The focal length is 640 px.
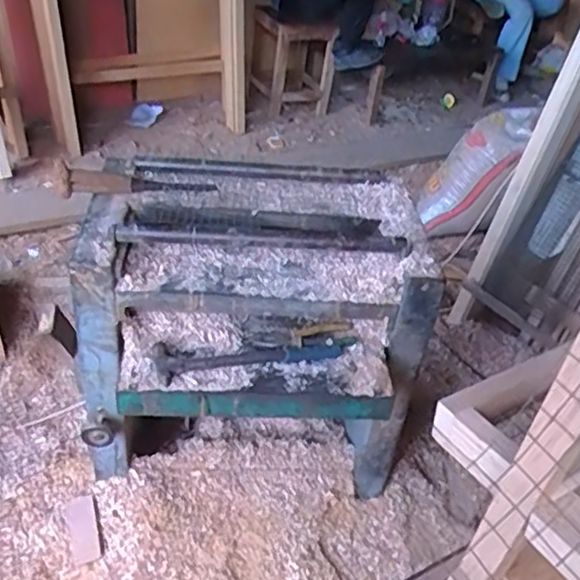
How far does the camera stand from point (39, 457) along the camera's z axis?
67.91 inches

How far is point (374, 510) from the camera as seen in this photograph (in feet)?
5.030

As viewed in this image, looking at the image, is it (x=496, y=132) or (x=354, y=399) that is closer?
(x=354, y=399)

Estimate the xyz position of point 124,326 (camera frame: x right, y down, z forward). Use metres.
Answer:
(-0.310, 0.069, 1.200)

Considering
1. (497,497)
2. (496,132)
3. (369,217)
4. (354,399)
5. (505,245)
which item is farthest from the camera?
(496,132)

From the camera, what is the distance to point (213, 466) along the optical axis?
4.874 ft

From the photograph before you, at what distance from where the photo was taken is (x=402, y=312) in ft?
3.896

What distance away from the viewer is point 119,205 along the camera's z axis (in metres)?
1.280

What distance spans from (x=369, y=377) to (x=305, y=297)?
0.626 ft

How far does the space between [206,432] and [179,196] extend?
0.596m

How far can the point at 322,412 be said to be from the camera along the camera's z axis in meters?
1.168

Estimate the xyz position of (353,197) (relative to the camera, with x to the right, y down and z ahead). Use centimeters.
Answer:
(13.6, -19.9, 137.9)

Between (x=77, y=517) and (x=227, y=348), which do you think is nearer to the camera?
(x=227, y=348)

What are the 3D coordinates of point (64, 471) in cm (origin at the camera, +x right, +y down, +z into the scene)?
(-57.0, 46.1, 162.0)

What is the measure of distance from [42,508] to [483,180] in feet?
6.910

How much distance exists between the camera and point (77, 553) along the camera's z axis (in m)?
1.404

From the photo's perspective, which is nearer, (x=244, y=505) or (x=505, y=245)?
(x=244, y=505)

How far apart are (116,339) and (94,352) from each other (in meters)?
0.072

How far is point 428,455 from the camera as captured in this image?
1.676 m

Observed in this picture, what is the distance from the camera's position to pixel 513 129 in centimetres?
260.4

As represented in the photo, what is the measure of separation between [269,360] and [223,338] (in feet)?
0.346

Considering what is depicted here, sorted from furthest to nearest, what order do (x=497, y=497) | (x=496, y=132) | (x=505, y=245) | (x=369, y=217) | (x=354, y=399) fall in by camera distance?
(x=496, y=132), (x=505, y=245), (x=369, y=217), (x=354, y=399), (x=497, y=497)

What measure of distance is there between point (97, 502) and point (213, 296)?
615mm
